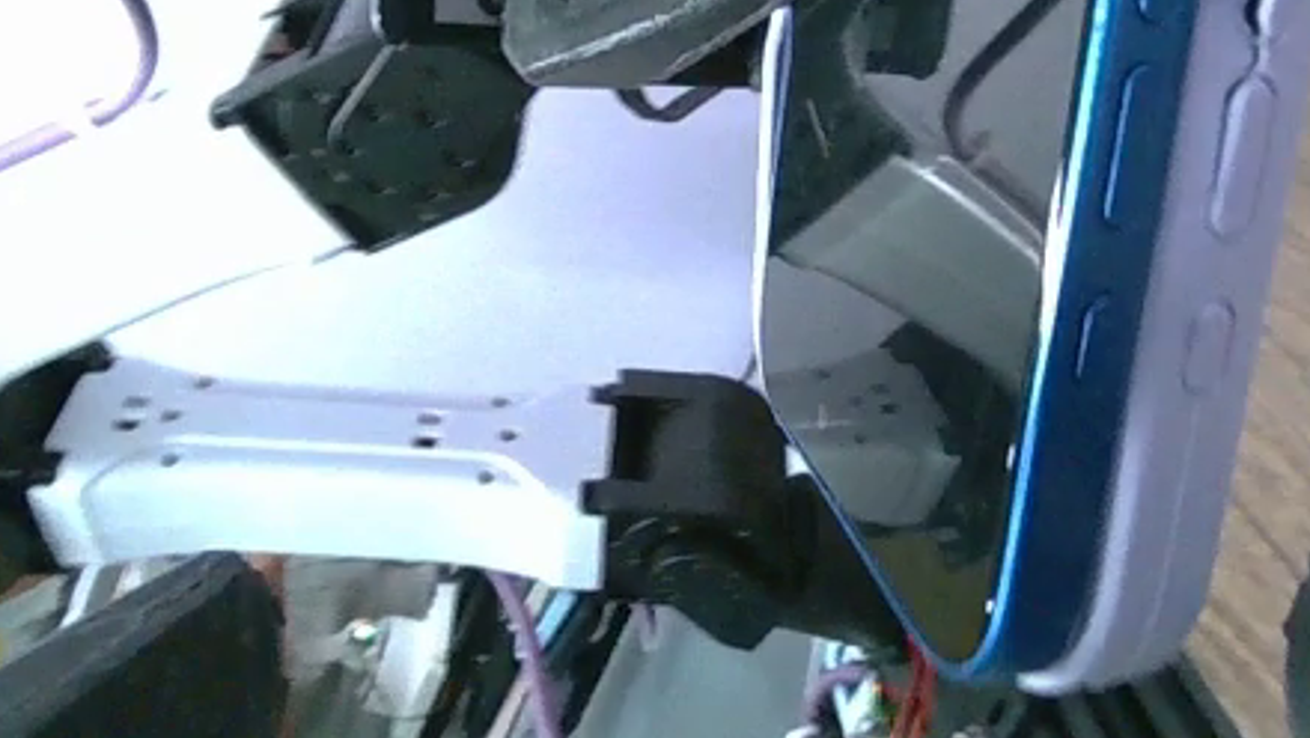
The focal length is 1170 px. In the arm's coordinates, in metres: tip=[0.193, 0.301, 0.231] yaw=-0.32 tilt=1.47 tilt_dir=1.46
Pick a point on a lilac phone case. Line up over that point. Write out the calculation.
Lilac phone case: pixel (1284, 87)
Going straight down, the gripper lands at: (923, 664)
Gap right in the image ≈ 0.053 m
Gap up in the image ≈ 0.014 m
Image right, in the arm's axes = (cos(yaw), sin(yaw)) = (cos(-0.32), sin(-0.32)) = (0.949, -0.315)
Image up, in the arm's axes = (-sin(yaw), cos(yaw)) = (0.315, 0.949)
Move = gap right × image right + gap up × image up = 0.053 × (0.949, -0.315) + 0.014 × (0.315, 0.949) = (0.055, -0.003) m
New position = tip + move = (0.193, 0.301) + (0.055, -0.003) = (0.248, 0.298) m
Distance to move = √(0.055² + (-0.003)²) = 0.055 m
Lined up before the move (within 0.02 m)? 0.055 ≥ 0.02, so no
